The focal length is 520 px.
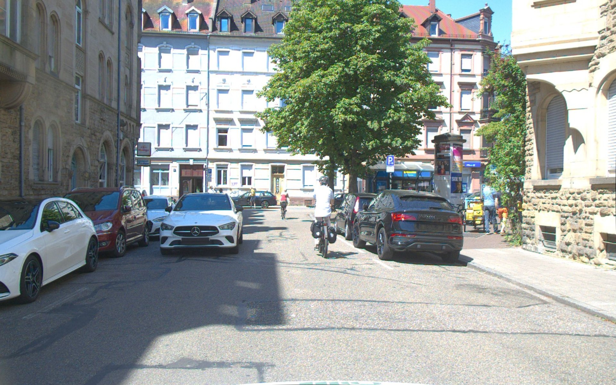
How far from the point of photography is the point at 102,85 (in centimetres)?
2522

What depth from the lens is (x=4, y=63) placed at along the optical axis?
1410cm

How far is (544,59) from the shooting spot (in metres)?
11.7

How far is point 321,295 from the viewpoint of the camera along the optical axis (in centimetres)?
749

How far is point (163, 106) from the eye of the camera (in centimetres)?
4966

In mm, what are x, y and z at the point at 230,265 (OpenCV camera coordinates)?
(-1660, 1458, 10409)

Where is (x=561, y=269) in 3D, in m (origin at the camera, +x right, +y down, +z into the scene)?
(5.05, 1.55, 10.51)

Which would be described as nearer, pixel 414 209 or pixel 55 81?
pixel 414 209

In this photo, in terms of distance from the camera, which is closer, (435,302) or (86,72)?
(435,302)

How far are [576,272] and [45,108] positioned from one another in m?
17.5

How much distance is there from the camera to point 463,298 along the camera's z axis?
7.82m

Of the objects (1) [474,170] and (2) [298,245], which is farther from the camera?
(1) [474,170]

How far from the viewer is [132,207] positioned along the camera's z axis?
41.7 feet

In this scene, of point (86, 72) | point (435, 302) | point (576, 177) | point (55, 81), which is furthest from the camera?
point (86, 72)

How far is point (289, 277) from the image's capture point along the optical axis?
8.91 meters

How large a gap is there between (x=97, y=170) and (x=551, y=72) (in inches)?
784

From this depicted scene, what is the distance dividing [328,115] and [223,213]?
10.5 metres

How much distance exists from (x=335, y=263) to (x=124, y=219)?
522 cm

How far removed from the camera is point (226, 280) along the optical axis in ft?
28.2

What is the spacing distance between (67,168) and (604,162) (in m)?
18.6

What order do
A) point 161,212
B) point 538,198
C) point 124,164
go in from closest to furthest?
point 538,198
point 161,212
point 124,164

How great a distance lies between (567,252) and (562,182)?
62.8 inches

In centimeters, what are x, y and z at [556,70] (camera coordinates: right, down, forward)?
(554, -259, 1180)
